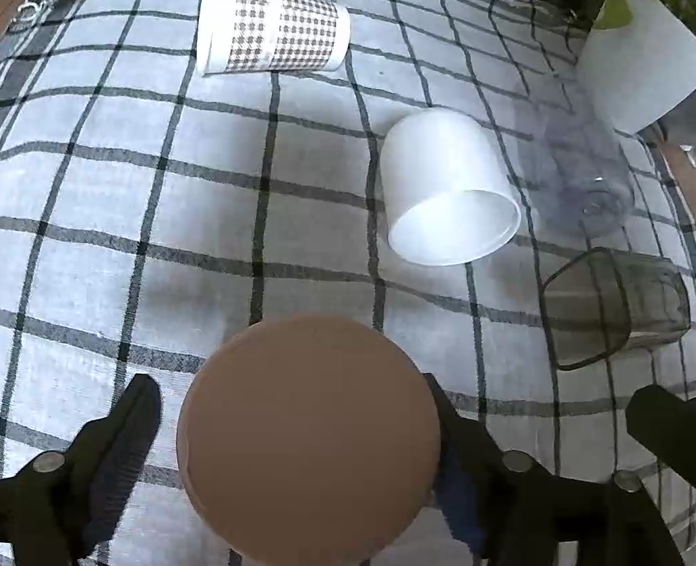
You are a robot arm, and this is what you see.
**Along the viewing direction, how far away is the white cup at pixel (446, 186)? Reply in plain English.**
The white cup at pixel (446, 186) sits 173 millimetres from the camera.

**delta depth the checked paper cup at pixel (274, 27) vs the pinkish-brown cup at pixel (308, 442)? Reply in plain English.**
Along the optical axis, the checked paper cup at pixel (274, 27) is offset behind the pinkish-brown cup at pixel (308, 442) by 133 millimetres.

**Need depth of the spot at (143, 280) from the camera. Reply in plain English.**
From the viewpoint of this photo, the spot at (143, 280) is 183 millimetres away.

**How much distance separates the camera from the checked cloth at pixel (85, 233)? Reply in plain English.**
From the look of it, the checked cloth at pixel (85, 233) is 182 millimetres from the camera.

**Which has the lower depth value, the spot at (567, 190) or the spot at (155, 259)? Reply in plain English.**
The spot at (567, 190) and the spot at (155, 259) differ in depth, and the closer of them is the spot at (155, 259).

